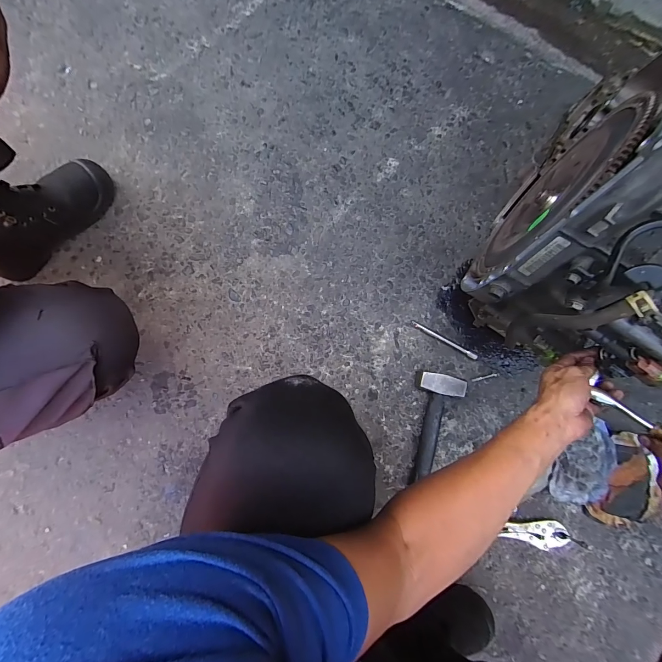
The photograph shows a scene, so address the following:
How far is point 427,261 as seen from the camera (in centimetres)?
67.7

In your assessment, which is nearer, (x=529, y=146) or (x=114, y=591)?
(x=114, y=591)

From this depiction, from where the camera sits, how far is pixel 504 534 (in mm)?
620

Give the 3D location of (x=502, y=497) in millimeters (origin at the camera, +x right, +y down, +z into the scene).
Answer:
(181, 175, 333)

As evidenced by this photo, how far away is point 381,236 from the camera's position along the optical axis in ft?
2.227

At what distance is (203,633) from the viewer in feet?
0.397

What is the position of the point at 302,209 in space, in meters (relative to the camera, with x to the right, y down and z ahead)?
(-0.061, -0.261, 0.680)

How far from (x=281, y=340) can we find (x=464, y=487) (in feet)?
1.415

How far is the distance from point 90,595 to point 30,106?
0.998 m

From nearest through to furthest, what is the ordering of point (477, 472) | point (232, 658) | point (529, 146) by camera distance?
1. point (232, 658)
2. point (477, 472)
3. point (529, 146)

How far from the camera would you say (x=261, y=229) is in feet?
2.213

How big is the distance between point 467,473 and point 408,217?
1.733 ft

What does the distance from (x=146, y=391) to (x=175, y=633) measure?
0.604 meters

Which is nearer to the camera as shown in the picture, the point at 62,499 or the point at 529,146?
the point at 62,499

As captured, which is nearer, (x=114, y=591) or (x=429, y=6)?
(x=114, y=591)

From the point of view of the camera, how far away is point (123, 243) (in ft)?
2.174

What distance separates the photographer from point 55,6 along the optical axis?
71.0 centimetres

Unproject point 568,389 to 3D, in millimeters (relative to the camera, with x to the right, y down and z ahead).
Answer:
(294, 72, 389)

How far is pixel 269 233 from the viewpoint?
0.675 m

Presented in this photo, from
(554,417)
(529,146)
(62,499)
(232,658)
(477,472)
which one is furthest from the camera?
(529,146)

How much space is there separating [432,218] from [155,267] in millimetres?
599

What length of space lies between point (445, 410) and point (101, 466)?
0.688 metres

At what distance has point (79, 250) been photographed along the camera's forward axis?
0.660m
